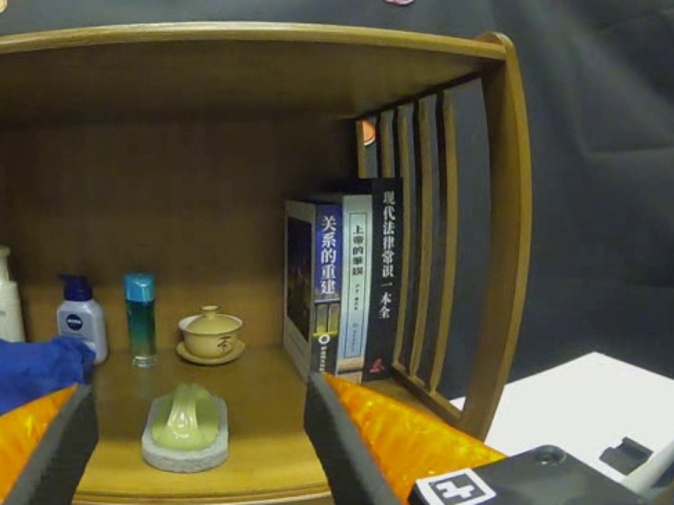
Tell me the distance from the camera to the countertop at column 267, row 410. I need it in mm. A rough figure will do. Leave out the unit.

466

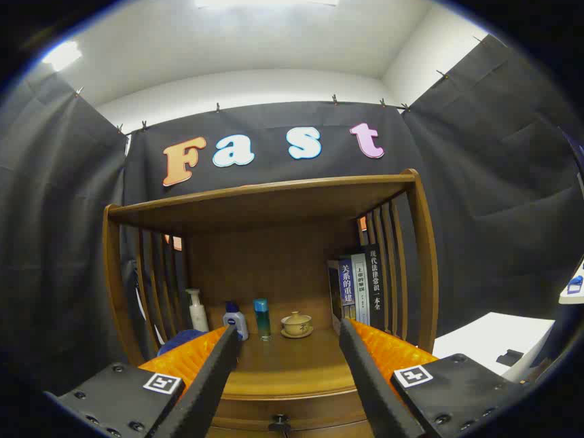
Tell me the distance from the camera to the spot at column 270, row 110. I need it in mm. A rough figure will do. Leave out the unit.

1353

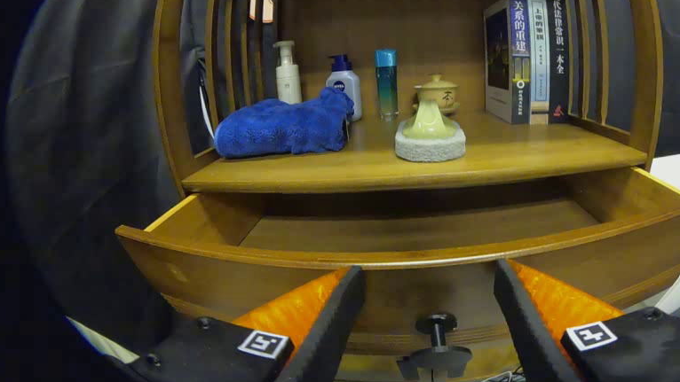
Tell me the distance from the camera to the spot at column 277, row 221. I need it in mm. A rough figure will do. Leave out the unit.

436

